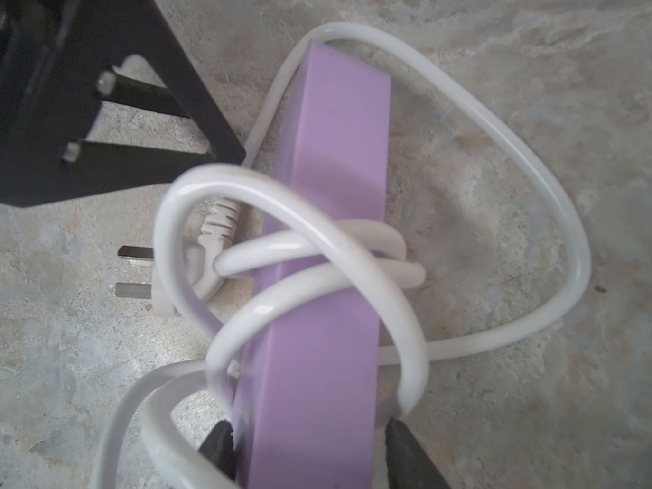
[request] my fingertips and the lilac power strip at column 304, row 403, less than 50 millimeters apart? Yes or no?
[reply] Yes.
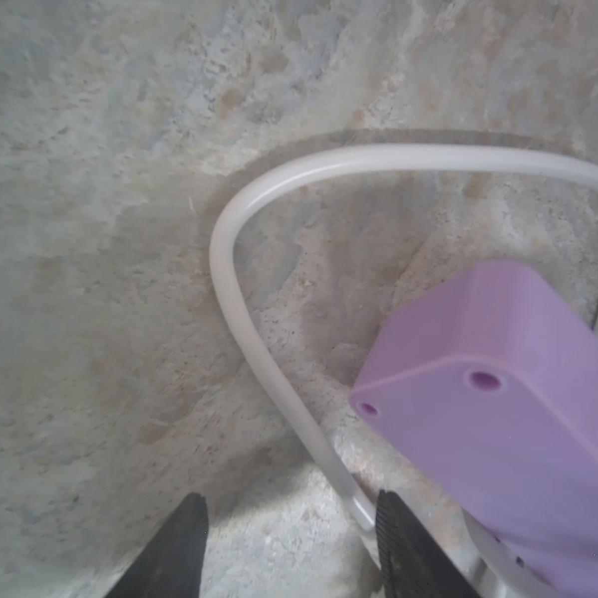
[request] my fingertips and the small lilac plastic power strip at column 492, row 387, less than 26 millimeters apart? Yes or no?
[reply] No.
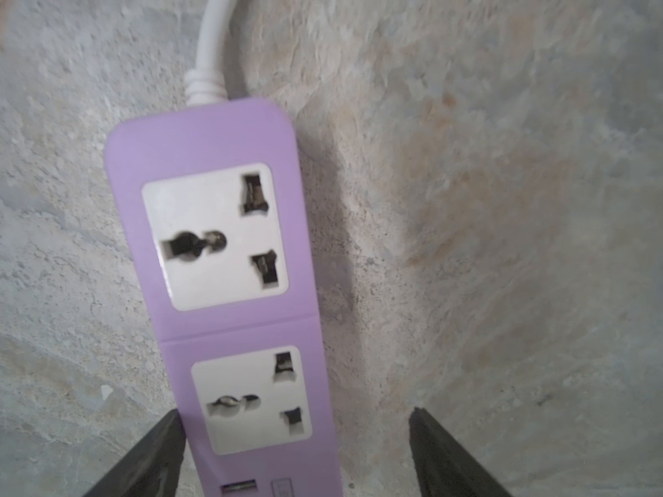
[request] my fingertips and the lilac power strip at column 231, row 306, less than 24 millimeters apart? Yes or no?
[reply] No.
